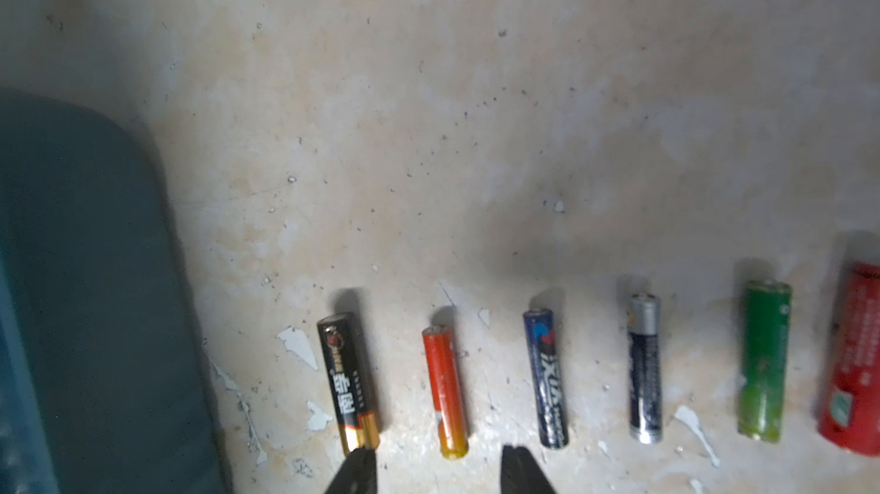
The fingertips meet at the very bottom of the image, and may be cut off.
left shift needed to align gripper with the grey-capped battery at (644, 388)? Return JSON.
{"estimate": false}
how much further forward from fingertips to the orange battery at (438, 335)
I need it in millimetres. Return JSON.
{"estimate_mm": 49}
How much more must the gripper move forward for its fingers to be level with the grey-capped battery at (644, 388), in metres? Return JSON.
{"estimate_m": 0.030}
